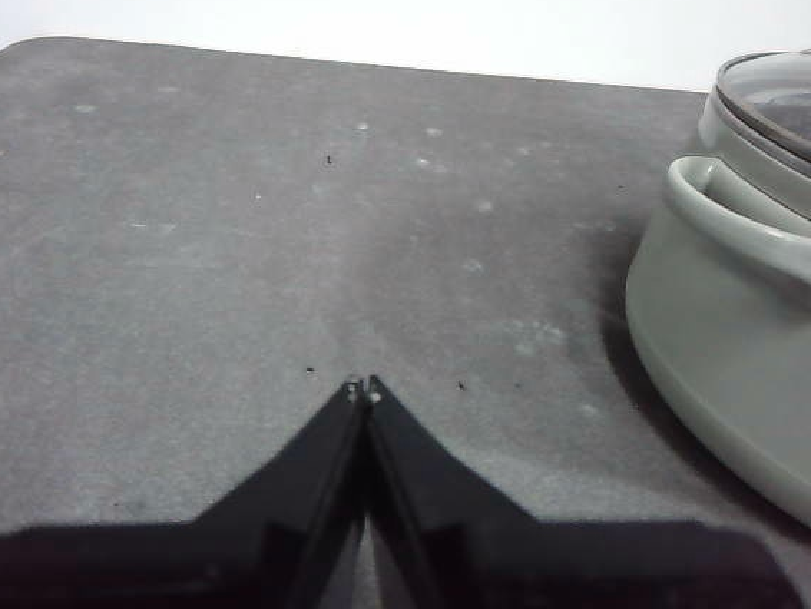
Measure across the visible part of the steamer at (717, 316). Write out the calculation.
Real size: about 16.3 cm
Edge pixels: (717, 73), (717, 456)
Size in the image = 456 - 73 = 383 px
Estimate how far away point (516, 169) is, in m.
0.537
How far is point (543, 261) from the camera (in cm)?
41.7
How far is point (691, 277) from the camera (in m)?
0.261
